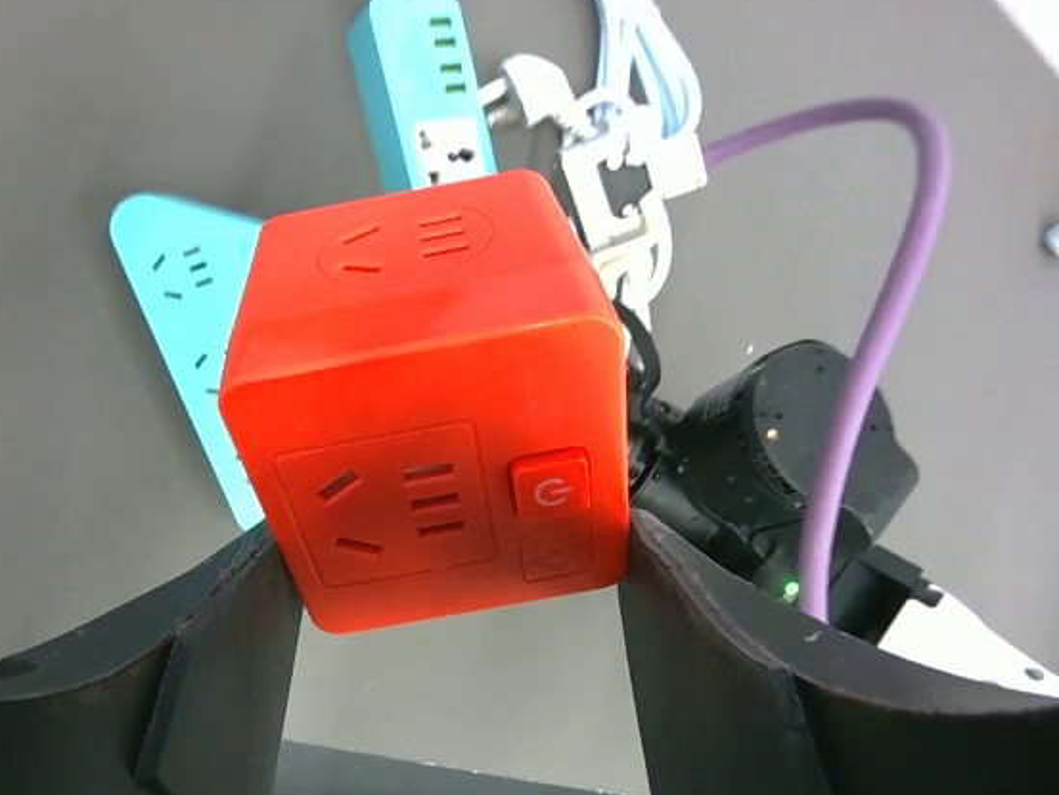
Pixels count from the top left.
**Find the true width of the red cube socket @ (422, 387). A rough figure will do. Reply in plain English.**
The span of the red cube socket @ (422, 387) from edge to edge is 0.06 metres.

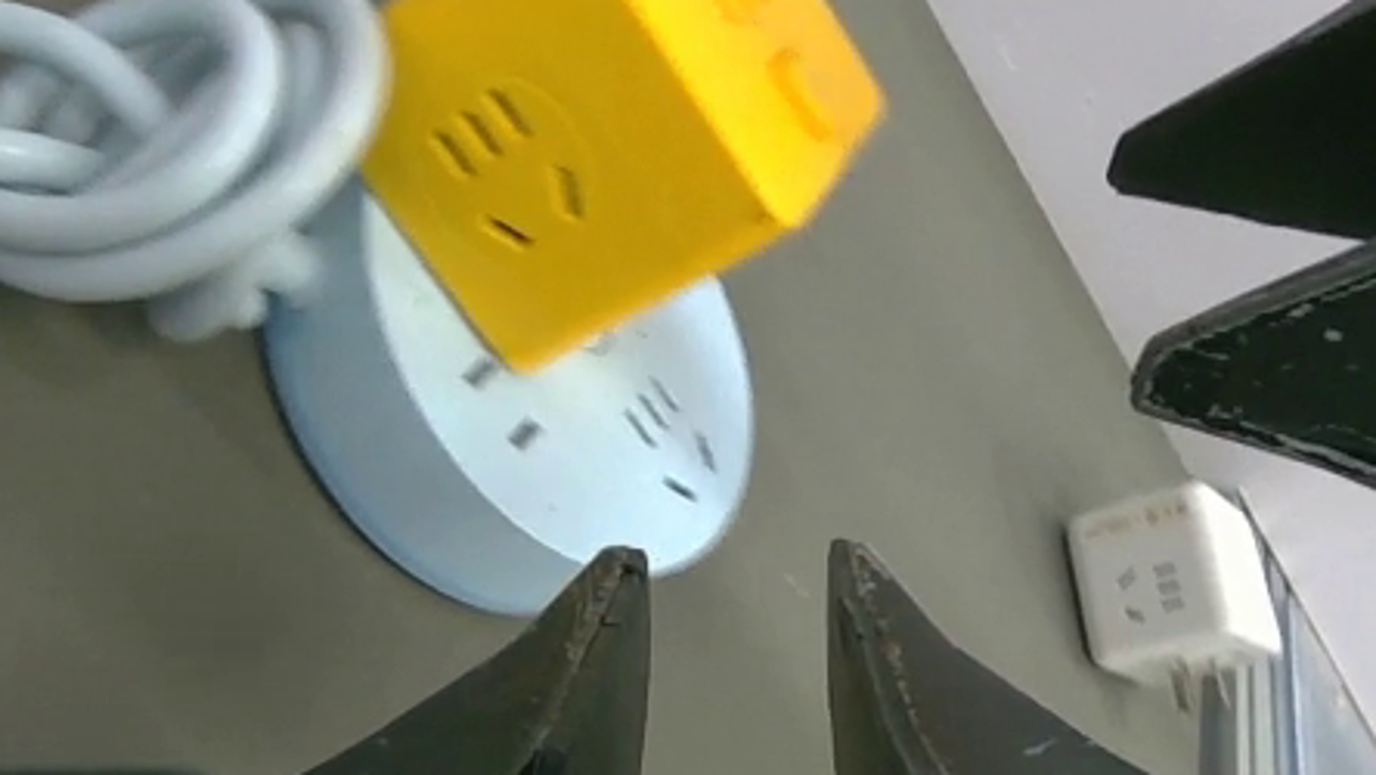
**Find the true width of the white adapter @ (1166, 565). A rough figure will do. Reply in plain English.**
The span of the white adapter @ (1166, 565) from edge to edge is 0.07 metres.

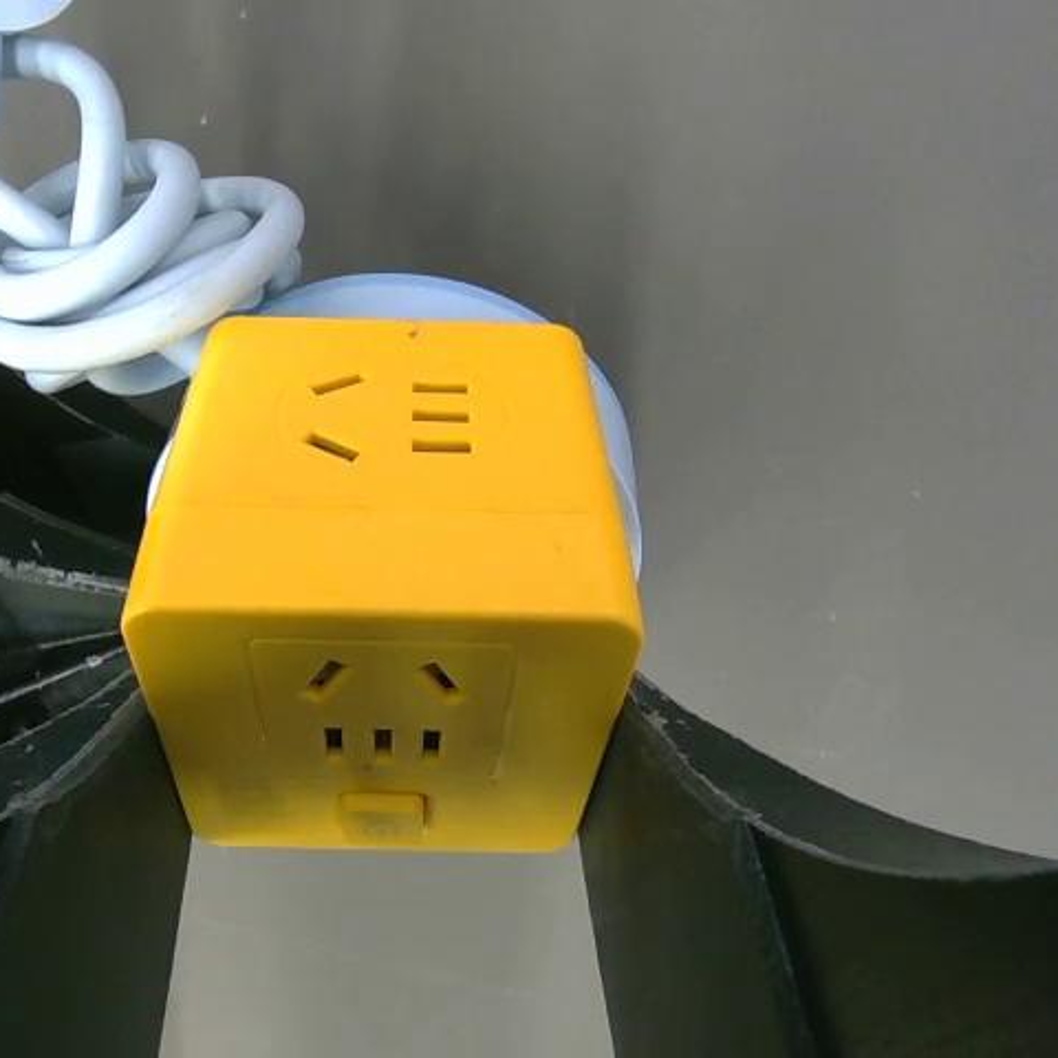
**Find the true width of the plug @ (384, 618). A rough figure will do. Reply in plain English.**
The span of the plug @ (384, 618) from edge to edge is 0.05 metres.

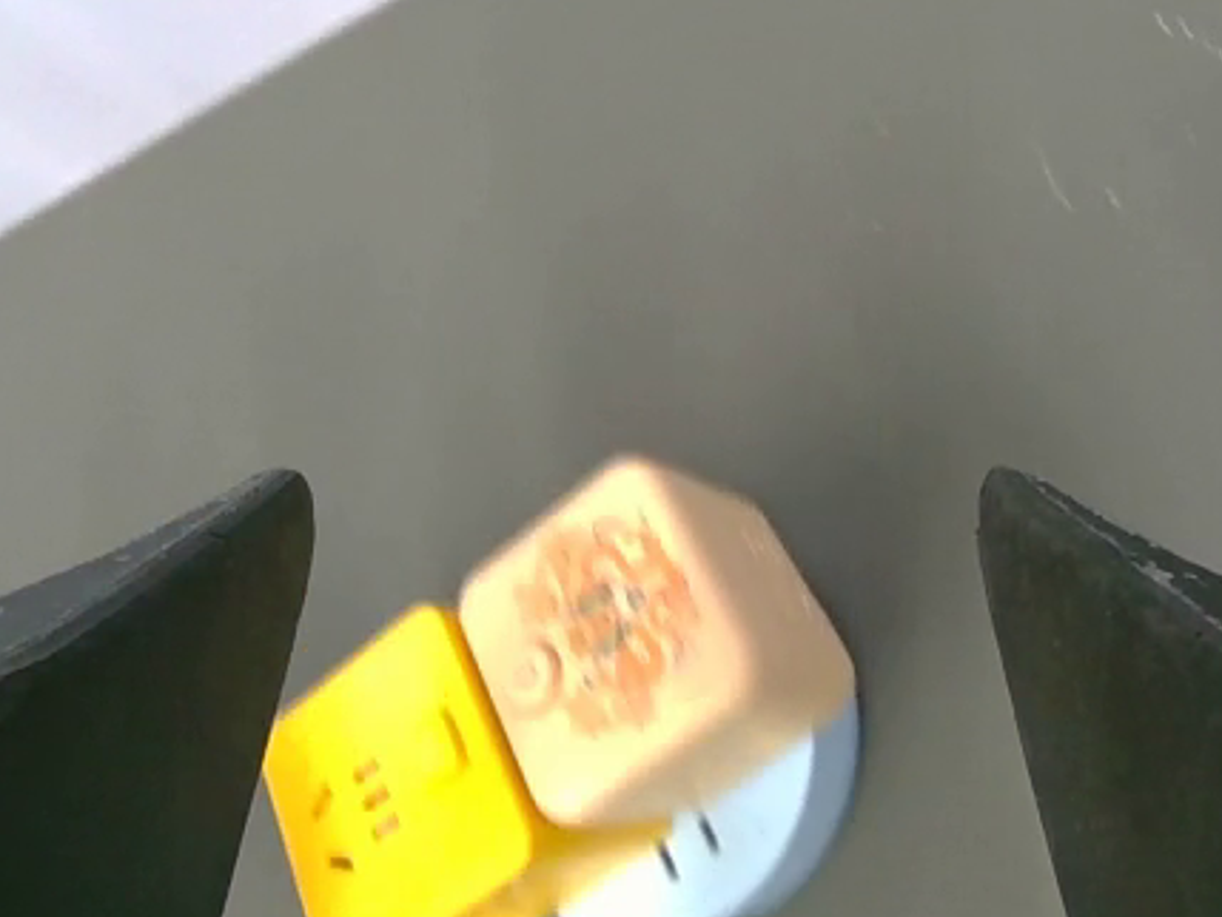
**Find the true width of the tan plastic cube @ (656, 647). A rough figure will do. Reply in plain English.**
The span of the tan plastic cube @ (656, 647) from edge to edge is 0.07 metres.

